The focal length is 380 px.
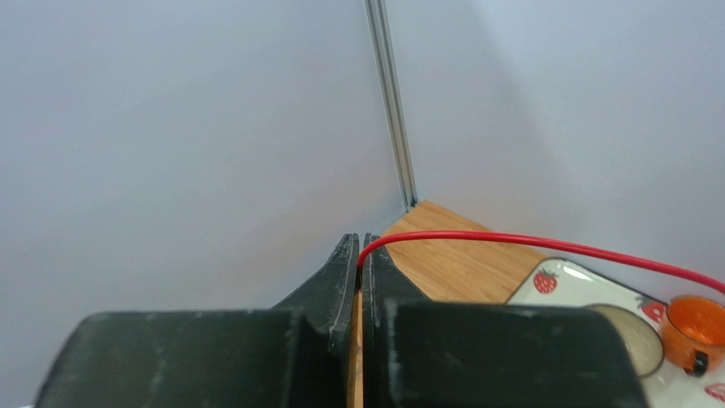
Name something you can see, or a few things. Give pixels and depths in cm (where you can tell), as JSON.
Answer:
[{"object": "thin red cable", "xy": [552, 246]}, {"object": "orange cup", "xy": [699, 329], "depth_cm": 58.5}]

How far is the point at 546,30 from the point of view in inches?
23.00

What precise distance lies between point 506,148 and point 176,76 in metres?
0.63

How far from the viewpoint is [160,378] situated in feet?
0.10

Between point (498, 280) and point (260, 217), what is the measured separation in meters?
0.53

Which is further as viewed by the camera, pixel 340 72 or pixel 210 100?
pixel 340 72

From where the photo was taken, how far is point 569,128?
642mm

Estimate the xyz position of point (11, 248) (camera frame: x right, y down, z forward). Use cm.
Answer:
(-52.2, 6.6, 55.1)

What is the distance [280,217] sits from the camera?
847 mm

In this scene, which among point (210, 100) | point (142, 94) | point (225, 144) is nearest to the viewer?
point (142, 94)

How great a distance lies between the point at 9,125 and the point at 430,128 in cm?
76.0

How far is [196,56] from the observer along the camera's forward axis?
0.62 metres

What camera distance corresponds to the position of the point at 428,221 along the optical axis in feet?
3.31

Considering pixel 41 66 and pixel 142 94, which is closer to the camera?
pixel 41 66

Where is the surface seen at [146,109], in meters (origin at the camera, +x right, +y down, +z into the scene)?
(-0.350, -0.154, 0.601)

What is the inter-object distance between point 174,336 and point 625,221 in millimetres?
787

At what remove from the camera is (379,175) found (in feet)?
3.30

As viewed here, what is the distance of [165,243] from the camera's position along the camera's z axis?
697 millimetres
